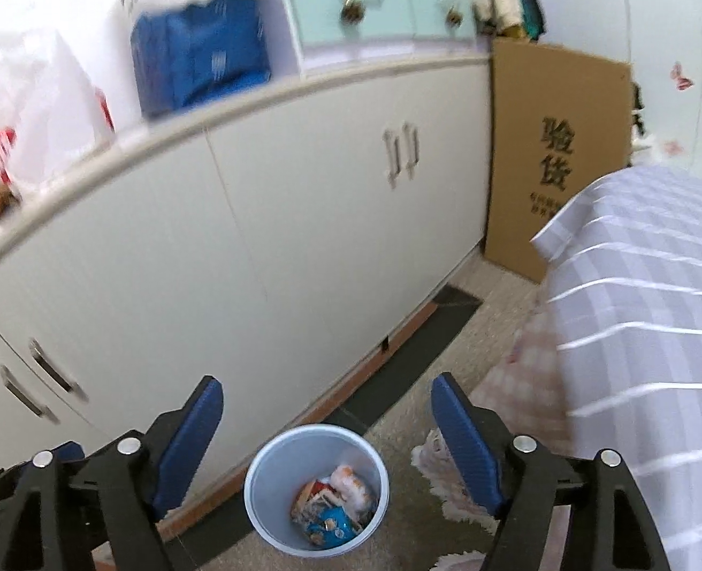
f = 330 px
- Which sits closer to the camera, the spot at (559, 118) or the spot at (292, 277), in this frame? Reply in plain English.
- Weighing the spot at (559, 118) against the spot at (292, 277) for camera distance, the nearer is the spot at (292, 277).
- Is it the case that the spot at (310, 253) is closer to the camera than the spot at (334, 103)?
- no
- distance camera the spot at (188, 537)
Reply in plain English.
- In this image, the depth of the spot at (188, 537) is roughly 59 centimetres.
- So how far is the spot at (292, 277) from the spot at (315, 180)? Reply in plain English.
- The Euclidean distance from the spot at (292, 277) to the spot at (315, 180) measures 18 centimetres.
- Let me check the distance from the spot at (559, 118) to the spot at (188, 537). Reply in plain English.
- The distance of the spot at (559, 118) from the spot at (188, 537) is about 155 centimetres.
- Checking: how far is the spot at (223, 435) from my camera right now? Reply in plain English.
- The camera depth at the spot at (223, 435) is 62 centimetres.
- What's the spatial distance between the spot at (334, 103) and the spot at (310, 253)? Reply in plain English.
- The Euclidean distance from the spot at (334, 103) to the spot at (310, 253) measures 27 centimetres.
- Compute the depth of the spot at (315, 180) in camera coordinates. Reply in plain English.
- The distance from the camera to the spot at (315, 180) is 54 centimetres.
